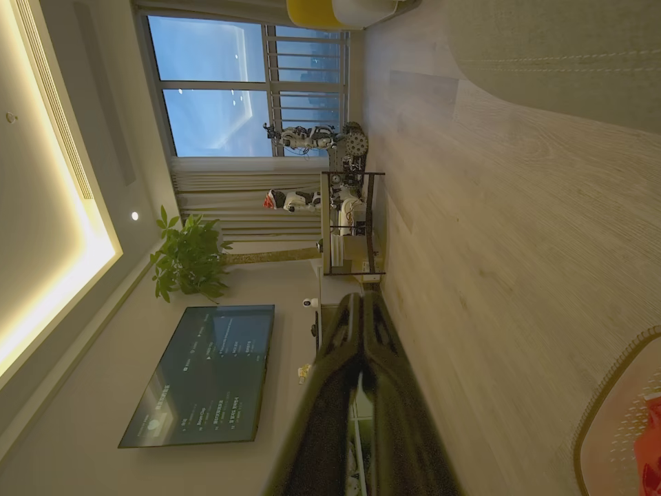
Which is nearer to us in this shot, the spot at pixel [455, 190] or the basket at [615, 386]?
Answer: the basket at [615, 386]
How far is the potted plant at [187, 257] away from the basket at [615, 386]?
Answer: about 3.69 metres
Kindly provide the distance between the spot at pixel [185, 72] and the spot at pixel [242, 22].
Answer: about 0.82 metres
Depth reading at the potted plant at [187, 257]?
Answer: about 3.62 metres
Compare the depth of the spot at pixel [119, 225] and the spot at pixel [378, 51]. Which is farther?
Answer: the spot at pixel [119, 225]
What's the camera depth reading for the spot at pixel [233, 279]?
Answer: about 3.58 metres
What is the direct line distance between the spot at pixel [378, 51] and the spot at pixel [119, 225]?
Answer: about 2.94 metres
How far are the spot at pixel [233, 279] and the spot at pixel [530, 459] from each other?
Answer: about 3.15 metres
